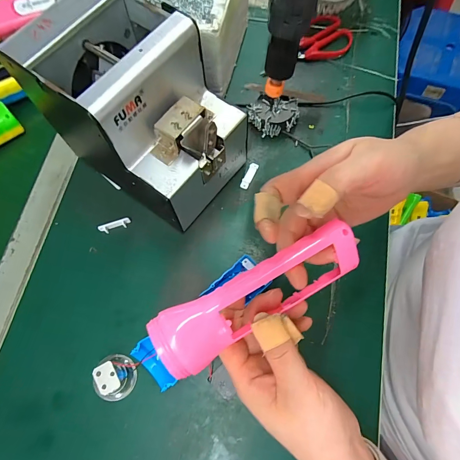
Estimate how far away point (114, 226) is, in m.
0.35
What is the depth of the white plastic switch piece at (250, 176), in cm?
36.9
